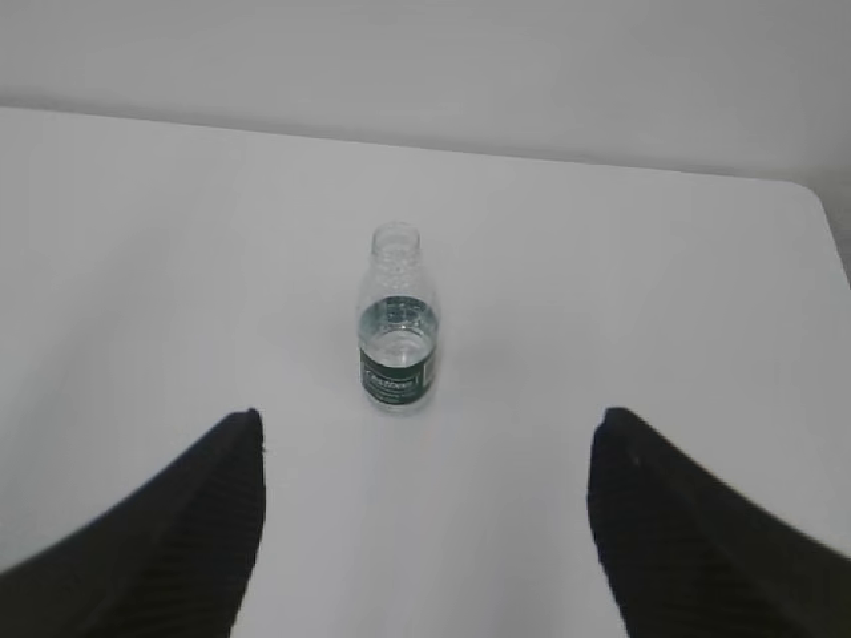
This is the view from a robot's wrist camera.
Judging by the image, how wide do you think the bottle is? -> Around 5.4cm across.
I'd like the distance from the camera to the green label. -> I'd say 46.2cm.
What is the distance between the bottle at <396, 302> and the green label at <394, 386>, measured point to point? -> They're about 7.5cm apart.
